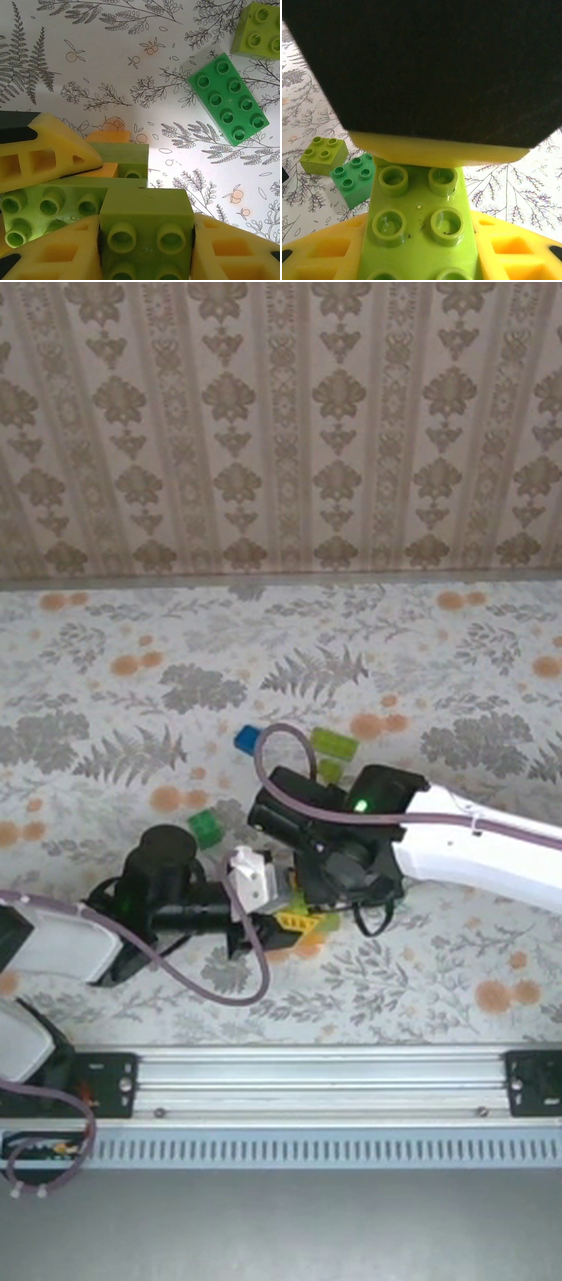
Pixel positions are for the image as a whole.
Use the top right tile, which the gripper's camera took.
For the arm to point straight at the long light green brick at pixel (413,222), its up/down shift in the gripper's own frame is twenty-two millimetres up.
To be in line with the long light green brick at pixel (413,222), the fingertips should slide two millimetres left.
